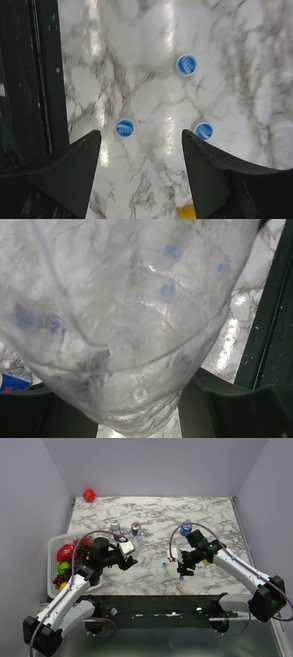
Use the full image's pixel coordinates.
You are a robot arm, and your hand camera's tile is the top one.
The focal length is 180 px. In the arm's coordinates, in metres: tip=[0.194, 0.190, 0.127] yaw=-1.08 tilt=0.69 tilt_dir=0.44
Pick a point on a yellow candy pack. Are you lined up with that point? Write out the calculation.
Yellow candy pack: at (188, 212)
Where the gripper would land if lowered straight down: (140, 109)
Offset right in the image ~ 0.073 m
Offset up in the image ~ -0.168 m
Image right, in the arm's axes = (cos(yaw), sin(yaw)) = (cos(-1.08), sin(-1.08)) = (0.471, -0.882)
Image up, in the arm's axes = (-sin(yaw), cos(yaw)) = (0.882, 0.471)
Move = offset right * image right + offset up * image up = 0.073 * (0.471, -0.882) + (-0.168) * (0.882, 0.471) = (-0.114, -0.144) m
Target = tip + move = (0.194, 0.190) + (-0.114, -0.144) = (0.080, 0.046) m
Distance to move = sqrt((-0.114)**2 + (-0.144)**2) = 0.184 m
Lined up (within 0.02 m)? 0.184 >= 0.02, so no
